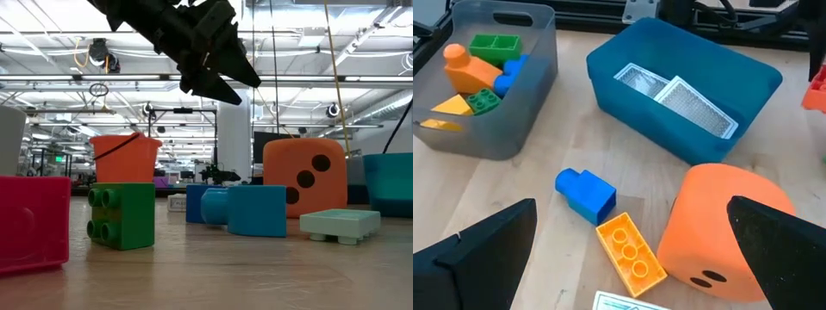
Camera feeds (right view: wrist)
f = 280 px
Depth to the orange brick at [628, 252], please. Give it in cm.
Along the camera's viewing axis, the orange brick at [628, 252] is 24.0 centimeters out.
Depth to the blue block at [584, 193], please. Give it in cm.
Along the camera's viewing axis, the blue block at [584, 193] is 25.7 centimeters out.
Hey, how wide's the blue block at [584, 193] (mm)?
A gripper closing on the blue block at [584, 193] needs an opening of about 39 millimeters.
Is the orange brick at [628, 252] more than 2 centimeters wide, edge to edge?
yes
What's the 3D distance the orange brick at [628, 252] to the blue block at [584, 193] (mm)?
distance from the orange brick at [628, 252] to the blue block at [584, 193] is roughly 65 millimeters
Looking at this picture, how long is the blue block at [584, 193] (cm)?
The object referred to as the blue block at [584, 193] is roughly 6.2 centimeters long.
